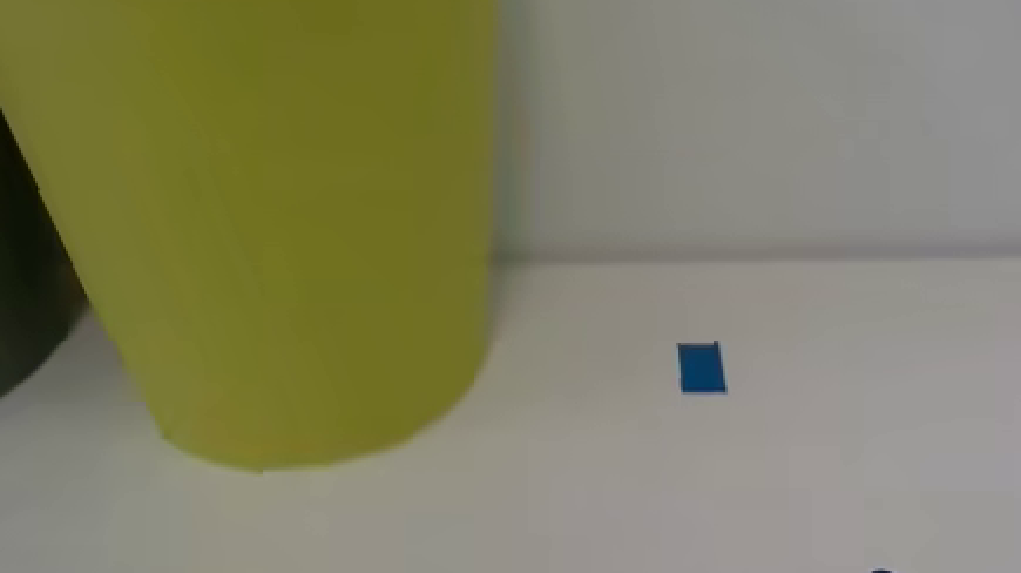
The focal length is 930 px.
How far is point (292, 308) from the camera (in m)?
0.319
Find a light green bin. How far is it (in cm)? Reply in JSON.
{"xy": [268, 118], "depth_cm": 27.3}
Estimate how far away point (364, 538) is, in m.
0.324
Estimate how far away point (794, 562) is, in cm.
30.6
